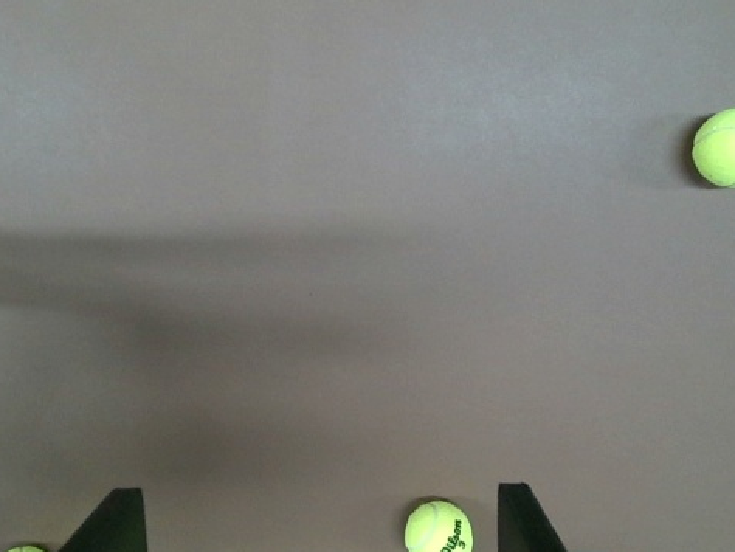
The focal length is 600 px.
Operator: Along the viewing direction, how far away is the surface at <354, 154>?
Robot: 57.0 cm
Operator: Along the viewing direction, how far away is the surface at <382, 165>?
Robot: 56.9 cm
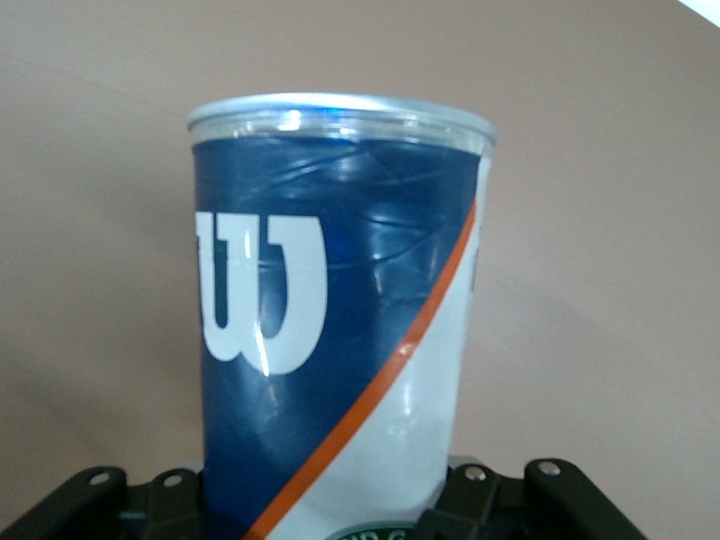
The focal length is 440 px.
Operator: Along the viewing direction, how far away is the surface at <681, 486>?
Robot: 26.5 cm
Operator: Along the viewing direction, how far away is the surface at <627, 164>?
Robot: 25.6 cm
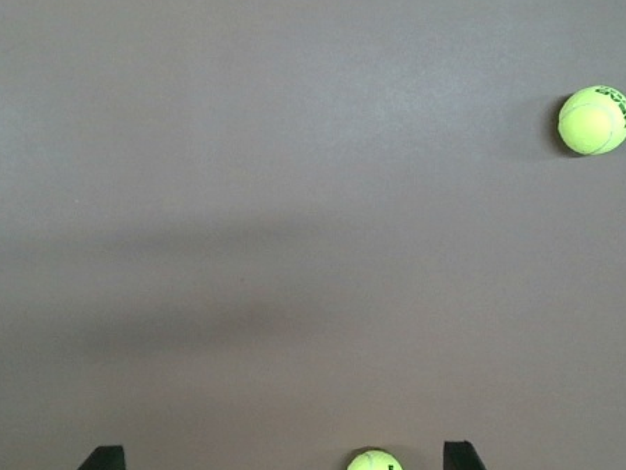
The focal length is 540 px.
Operator: Along the viewing direction, how far away is the surface at <21, 177>?
Robot: 59.4 cm
Operator: Along the viewing direction, how far away is the surface at <322, 375>?
Robot: 62.3 cm
